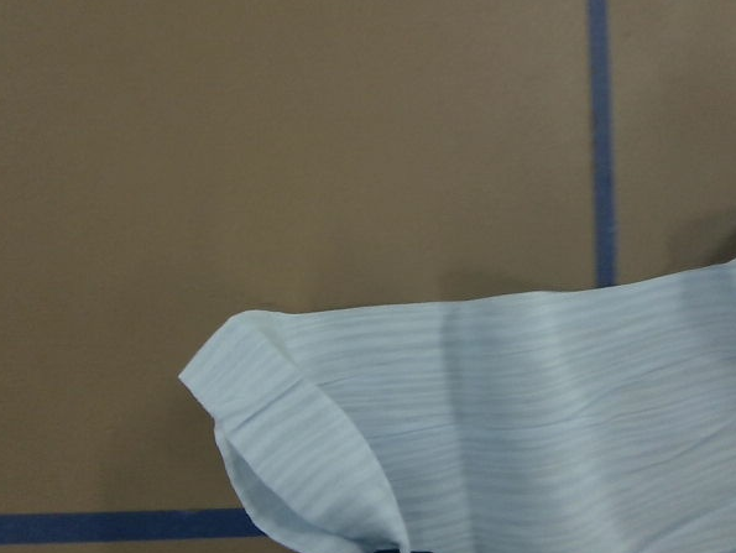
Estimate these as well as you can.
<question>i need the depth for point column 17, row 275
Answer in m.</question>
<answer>0.210</answer>
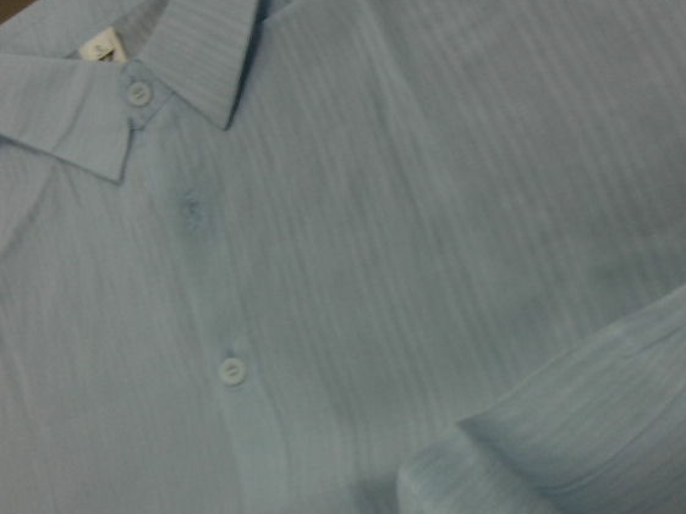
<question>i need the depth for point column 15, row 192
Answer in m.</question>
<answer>0.320</answer>
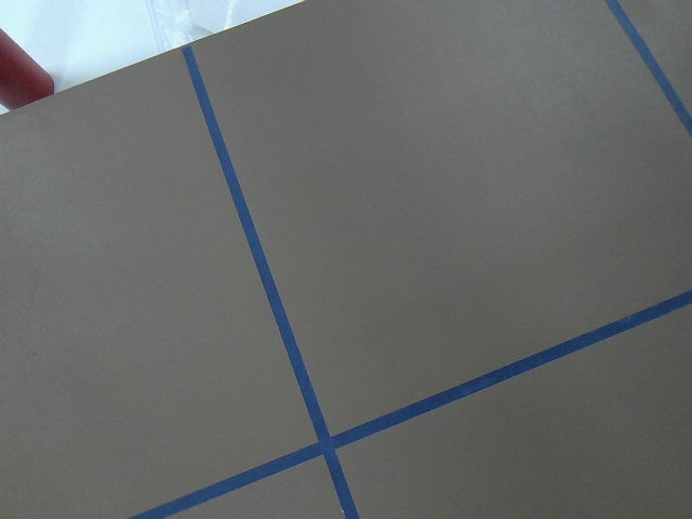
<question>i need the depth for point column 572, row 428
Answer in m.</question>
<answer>0.395</answer>
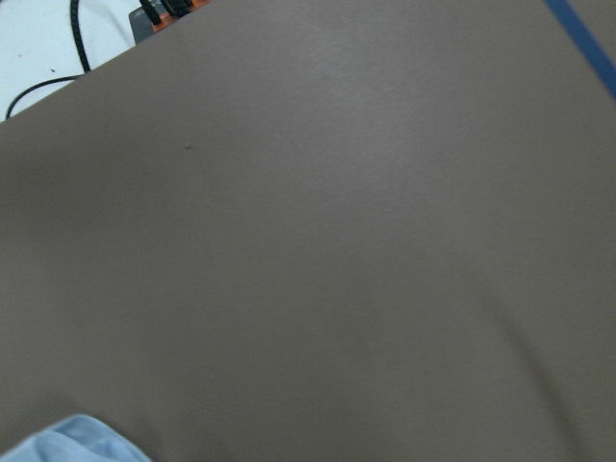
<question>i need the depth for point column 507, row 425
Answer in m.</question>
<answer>0.207</answer>
